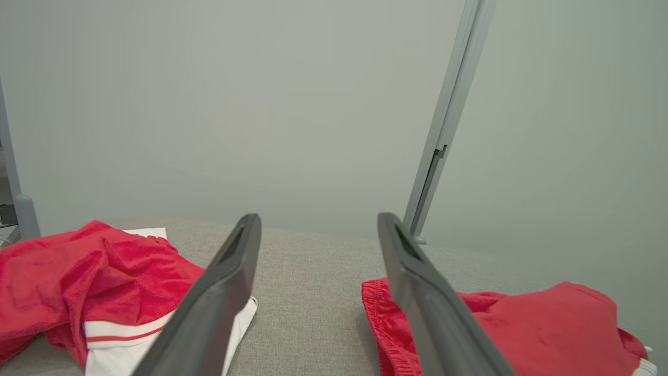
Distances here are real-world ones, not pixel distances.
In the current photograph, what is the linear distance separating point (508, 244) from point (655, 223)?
0.472m

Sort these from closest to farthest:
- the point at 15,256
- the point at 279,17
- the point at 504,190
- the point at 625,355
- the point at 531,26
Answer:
the point at 15,256 < the point at 625,355 < the point at 279,17 < the point at 531,26 < the point at 504,190

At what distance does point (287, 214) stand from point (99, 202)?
1.498 feet

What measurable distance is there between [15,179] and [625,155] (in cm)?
154.4

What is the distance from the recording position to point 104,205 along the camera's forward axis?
0.689 m

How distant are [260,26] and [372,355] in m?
0.619

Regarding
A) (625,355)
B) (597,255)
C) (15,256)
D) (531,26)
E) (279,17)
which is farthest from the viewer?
(597,255)

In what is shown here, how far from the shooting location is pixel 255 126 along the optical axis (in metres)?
0.668

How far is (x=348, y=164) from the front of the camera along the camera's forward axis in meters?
0.721

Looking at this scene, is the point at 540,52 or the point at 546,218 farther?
the point at 546,218

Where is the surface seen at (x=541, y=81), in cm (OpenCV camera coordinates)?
(49.2, -25.2, 70.7)

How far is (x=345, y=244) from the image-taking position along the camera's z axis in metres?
0.455

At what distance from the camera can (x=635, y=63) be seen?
0.703 meters

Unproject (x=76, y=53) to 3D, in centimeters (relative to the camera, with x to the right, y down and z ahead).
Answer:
(-52.4, -27.6, 57.7)

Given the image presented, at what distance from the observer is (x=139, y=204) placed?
2.285 feet

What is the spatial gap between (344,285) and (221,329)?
11.47 inches

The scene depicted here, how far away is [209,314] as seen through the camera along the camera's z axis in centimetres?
6.6

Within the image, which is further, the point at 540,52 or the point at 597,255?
the point at 597,255

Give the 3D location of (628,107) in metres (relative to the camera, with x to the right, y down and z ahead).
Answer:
(0.748, -0.206, 0.739)

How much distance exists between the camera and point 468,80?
69.4 cm

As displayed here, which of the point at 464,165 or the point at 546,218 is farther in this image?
the point at 546,218

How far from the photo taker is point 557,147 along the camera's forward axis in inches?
30.10

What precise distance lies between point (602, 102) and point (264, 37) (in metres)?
0.827
